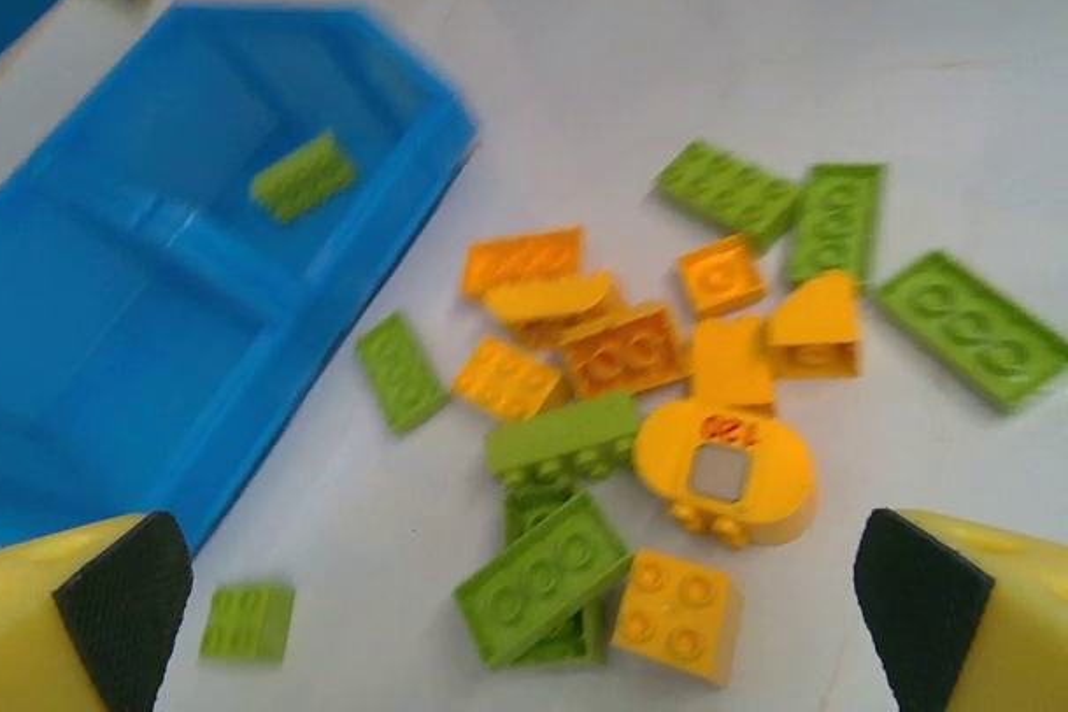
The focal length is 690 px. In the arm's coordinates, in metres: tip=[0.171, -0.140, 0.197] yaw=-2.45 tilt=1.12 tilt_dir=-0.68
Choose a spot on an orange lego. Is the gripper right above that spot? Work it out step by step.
Orange lego: pixel (679, 607)
Going straight down, the gripper lands at: (718, 680)
Offset right in the picture ≈ -0.008 m
Offset up in the picture ≈ 0.021 m
Picture right, in the arm's axes = (cos(yaw), sin(yaw)) = (cos(-2.45), sin(-2.45)) = (-0.770, -0.638)
Picture up, in the arm's axes = (-sin(yaw), cos(yaw)) = (0.638, -0.770)
Move = offset right × picture right + offset up × picture up = -0.008 × (-0.770, -0.638) + 0.021 × (0.638, -0.770) = (0.020, -0.011) m
Goal = tip + move = (0.171, -0.140) + (0.020, -0.011) = (0.191, -0.151) m
Length of the move = √(0.020² + (-0.011)²) = 0.023 m
Lined up (within 0.02 m)? 0.023 ≥ 0.02, so no
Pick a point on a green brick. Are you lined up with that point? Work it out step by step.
Green brick: pixel (968, 325)
Going straight down, the gripper lands at: (718, 680)
Offset right in the picture ≈ 0.111 m
Offset up in the picture ≈ 0.114 m
Picture right, in the arm's axes = (cos(yaw), sin(yaw)) = (cos(-2.45), sin(-2.45)) = (-0.770, -0.638)
Picture up, in the arm's axes = (-sin(yaw), cos(yaw)) = (0.638, -0.770)
Move = offset right × picture right + offset up × picture up = 0.111 × (-0.770, -0.638) + 0.114 × (0.638, -0.770) = (-0.013, -0.159) m
Goal = tip + move = (0.171, -0.140) + (-0.013, -0.159) = (0.158, -0.299) m
Length of the move = √((-0.013)² + (-0.159)²) = 0.160 m
Lined up (within 0.02 m)? 0.160 ≥ 0.02, so no
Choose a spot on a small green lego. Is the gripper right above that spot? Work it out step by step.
Small green lego: pixel (411, 395)
Going straight down, the gripper lands at: (718, 680)
Offset right in the picture ≈ -0.131 m
Offset up in the picture ≈ 0.136 m
Picture right, in the arm's axes = (cos(yaw), sin(yaw)) = (cos(-2.45), sin(-2.45)) = (-0.770, -0.638)
Picture up, in the arm's axes = (-sin(yaw), cos(yaw)) = (0.638, -0.770)
Move = offset right × picture right + offset up × picture up = -0.131 × (-0.770, -0.638) + 0.136 × (0.638, -0.770) = (0.188, -0.021) m
Goal = tip + move = (0.171, -0.140) + (0.188, -0.021) = (0.359, -0.161) m
Length of the move = √(0.188² + (-0.021)²) = 0.189 m
Lined up (within 0.02 m)? 0.189 ≥ 0.02, so no
